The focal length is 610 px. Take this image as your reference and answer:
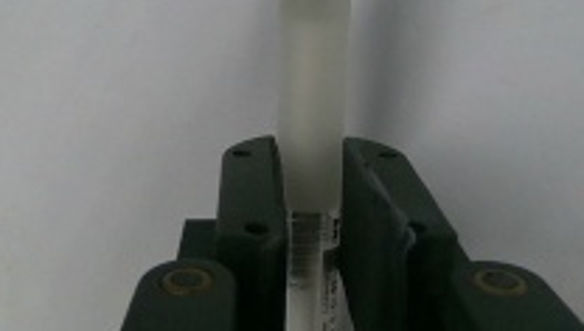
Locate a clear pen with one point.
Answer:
(313, 102)

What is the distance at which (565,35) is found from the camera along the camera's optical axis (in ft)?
0.352

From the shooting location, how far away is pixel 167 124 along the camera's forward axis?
137mm

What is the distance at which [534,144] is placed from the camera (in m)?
0.111

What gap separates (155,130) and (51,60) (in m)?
0.034

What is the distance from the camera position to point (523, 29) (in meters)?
0.110

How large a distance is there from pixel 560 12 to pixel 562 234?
3.9 cm

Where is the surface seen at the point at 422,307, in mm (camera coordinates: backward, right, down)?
(-79, 17, 18)

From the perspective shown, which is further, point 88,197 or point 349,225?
point 88,197

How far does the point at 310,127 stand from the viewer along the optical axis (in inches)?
3.66

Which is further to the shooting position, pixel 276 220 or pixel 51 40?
pixel 51 40

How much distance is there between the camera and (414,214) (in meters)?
0.080

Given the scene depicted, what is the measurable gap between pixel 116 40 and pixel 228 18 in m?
0.029

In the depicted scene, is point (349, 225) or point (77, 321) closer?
point (349, 225)

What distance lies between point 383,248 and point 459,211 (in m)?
0.039

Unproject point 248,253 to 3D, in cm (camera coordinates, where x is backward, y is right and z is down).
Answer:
(-7.7, -0.6, 1.1)

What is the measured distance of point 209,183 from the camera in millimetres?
135

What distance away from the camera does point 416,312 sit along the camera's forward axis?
3.11 inches
